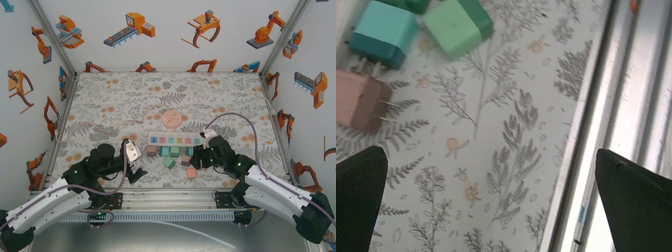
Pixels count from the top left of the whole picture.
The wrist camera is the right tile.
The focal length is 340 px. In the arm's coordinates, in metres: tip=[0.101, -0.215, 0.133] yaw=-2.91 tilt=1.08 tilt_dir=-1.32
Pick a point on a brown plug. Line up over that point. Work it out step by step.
Brown plug: at (355, 101)
Spot straight below the gripper: (498, 168)
Offset right in the picture ≈ -0.108 m
Offset up in the picture ≈ 0.050 m
Picture right, in the arm's axes = (cos(yaw), sin(yaw)) = (cos(-2.91), sin(-2.91)) = (-0.973, -0.230)
Picture up, in the arm's axes = (-sin(yaw), cos(yaw)) = (0.230, -0.973)
Move = offset right × picture right + offset up × picture up = -0.108 × (-0.973, -0.230) + 0.050 × (0.230, -0.973) = (0.117, -0.024) m
Goal = tip + move = (0.101, -0.215) + (0.117, -0.024) = (0.218, -0.239) m
Length of the move = √(0.117² + (-0.024)²) = 0.119 m
Already lined up (within 0.02 m)? 0.119 ≥ 0.02, so no
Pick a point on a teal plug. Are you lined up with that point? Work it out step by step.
Teal plug: at (383, 33)
Spot straight below the gripper: (498, 168)
Offset right in the picture ≈ -0.090 m
Offset up in the picture ≈ 0.106 m
Picture right, in the arm's axes = (cos(yaw), sin(yaw)) = (cos(-2.91), sin(-2.91)) = (-0.973, -0.230)
Picture up, in the arm's axes = (-sin(yaw), cos(yaw)) = (0.230, -0.973)
Move = offset right × picture right + offset up × picture up = -0.090 × (-0.973, -0.230) + 0.106 × (0.230, -0.973) = (0.112, -0.082) m
Goal = tip + move = (0.101, -0.215) + (0.112, -0.082) = (0.213, -0.297) m
Length of the move = √(0.112² + (-0.082)²) = 0.139 m
Lined up (within 0.02 m)? 0.139 ≥ 0.02, so no
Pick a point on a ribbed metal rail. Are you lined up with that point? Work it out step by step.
Ribbed metal rail: at (629, 76)
Spot straight below the gripper: (498, 168)
Offset right in the picture ≈ 0.109 m
Offset up in the picture ≈ 0.075 m
Picture right, in the arm's axes = (cos(yaw), sin(yaw)) = (cos(-2.91), sin(-2.91)) = (-0.973, -0.230)
Picture up, in the arm's axes = (-sin(yaw), cos(yaw)) = (0.230, -0.973)
Move = offset right × picture right + offset up × picture up = 0.109 × (-0.973, -0.230) + 0.075 × (0.230, -0.973) = (-0.089, -0.098) m
Goal = tip + move = (0.101, -0.215) + (-0.089, -0.098) = (0.012, -0.313) m
Length of the move = √((-0.089)² + (-0.098)²) = 0.132 m
Lined up (within 0.02 m)? 0.132 ≥ 0.02, so no
